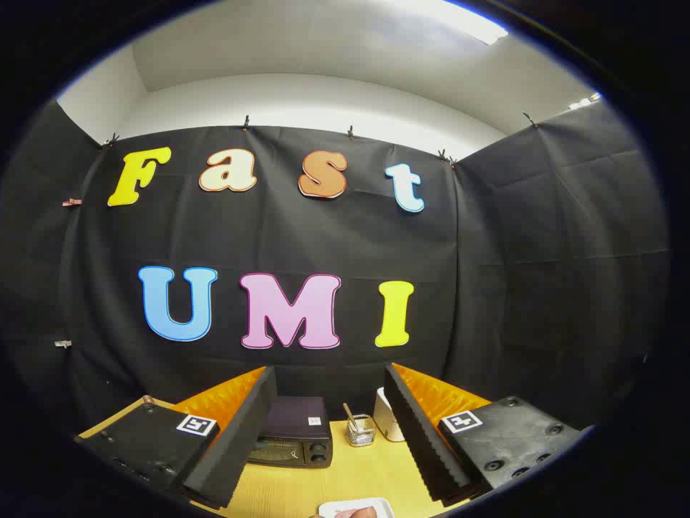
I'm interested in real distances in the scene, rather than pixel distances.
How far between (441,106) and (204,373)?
2.403 metres

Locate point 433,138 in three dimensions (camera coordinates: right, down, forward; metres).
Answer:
(0.555, -0.860, 1.211)

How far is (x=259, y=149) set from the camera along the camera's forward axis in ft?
2.855

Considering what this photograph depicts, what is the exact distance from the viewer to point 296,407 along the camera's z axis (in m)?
0.509

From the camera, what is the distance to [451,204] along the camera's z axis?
1088 millimetres

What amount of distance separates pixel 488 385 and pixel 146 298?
4.860 ft

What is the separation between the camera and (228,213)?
0.795m

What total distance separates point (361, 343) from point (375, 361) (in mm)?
111

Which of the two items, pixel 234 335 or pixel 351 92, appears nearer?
pixel 234 335

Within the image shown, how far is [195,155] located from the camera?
0.792m

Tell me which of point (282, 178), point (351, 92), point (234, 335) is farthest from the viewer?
point (351, 92)

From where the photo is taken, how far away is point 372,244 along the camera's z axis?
3.017 feet

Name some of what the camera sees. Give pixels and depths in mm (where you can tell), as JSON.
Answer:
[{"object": "white plate", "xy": [361, 507]}, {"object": "black toaster oven", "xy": [295, 435], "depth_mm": 365}, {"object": "small wire basket", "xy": [360, 429]}, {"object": "wooden table", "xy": [297, 489]}]

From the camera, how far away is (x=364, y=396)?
2.603 feet

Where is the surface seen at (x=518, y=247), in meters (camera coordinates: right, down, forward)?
(0.743, -0.064, 0.806)

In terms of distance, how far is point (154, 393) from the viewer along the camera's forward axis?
0.553 metres

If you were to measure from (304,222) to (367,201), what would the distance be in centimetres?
28.7

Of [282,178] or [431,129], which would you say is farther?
[431,129]
